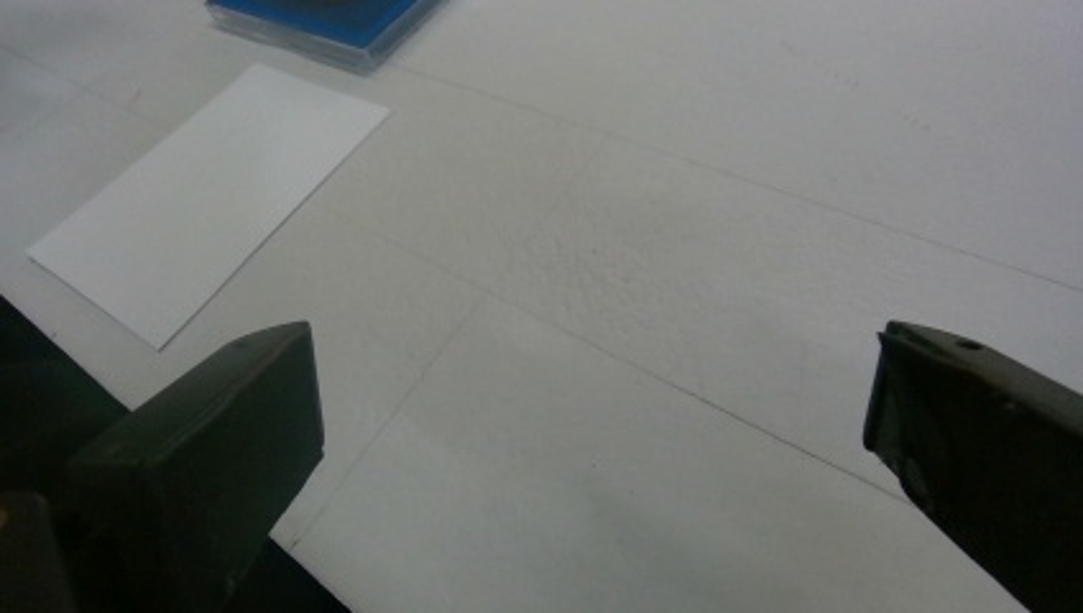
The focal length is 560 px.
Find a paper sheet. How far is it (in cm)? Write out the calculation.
Location: (151, 246)
Edges: (93, 300), (308, 85)
Apparent size = sqrt((308 - 93)**2 + (300 - 85)**2) = 304 px
True size ~ 14.6 cm
Distance = focal length * true size / apparent size = 560 * 14.6 / 304 = 26.9 cm
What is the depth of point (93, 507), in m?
0.055
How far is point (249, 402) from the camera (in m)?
0.072
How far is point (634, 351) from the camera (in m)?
0.191
